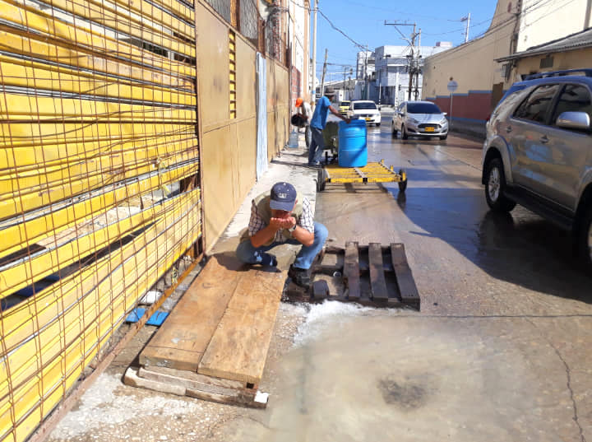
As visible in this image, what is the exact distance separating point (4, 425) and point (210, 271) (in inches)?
85.9

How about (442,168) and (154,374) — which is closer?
(154,374)

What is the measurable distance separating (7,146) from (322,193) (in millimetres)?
7122

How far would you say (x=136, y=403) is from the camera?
265cm

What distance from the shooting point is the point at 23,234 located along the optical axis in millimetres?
1983

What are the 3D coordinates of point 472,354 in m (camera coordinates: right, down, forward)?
(1.23, 0.93, 3.27)

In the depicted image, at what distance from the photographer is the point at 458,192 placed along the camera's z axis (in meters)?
8.85

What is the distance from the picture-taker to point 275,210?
344 centimetres

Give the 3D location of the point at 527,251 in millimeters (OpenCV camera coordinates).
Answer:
(2681, 352, 5422)

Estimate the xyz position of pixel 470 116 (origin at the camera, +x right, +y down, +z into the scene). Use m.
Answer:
(11.00, -6.57, 29.47)

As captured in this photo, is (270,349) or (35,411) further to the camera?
(270,349)

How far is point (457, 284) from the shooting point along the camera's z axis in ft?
14.8

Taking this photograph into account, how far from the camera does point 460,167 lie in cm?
1199

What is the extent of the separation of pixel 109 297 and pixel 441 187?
778 cm

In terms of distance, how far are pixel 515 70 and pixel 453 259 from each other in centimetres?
2043

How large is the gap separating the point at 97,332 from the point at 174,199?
4.51ft

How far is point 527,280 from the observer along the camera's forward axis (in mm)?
4582

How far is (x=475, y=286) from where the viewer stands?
14.5 ft

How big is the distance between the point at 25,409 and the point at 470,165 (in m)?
11.9

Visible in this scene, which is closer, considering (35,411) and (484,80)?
(35,411)

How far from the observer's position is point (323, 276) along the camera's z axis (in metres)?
4.69

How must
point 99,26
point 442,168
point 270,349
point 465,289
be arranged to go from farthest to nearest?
point 442,168
point 465,289
point 270,349
point 99,26

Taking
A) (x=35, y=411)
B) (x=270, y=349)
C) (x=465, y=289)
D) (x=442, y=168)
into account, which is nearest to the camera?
(x=35, y=411)
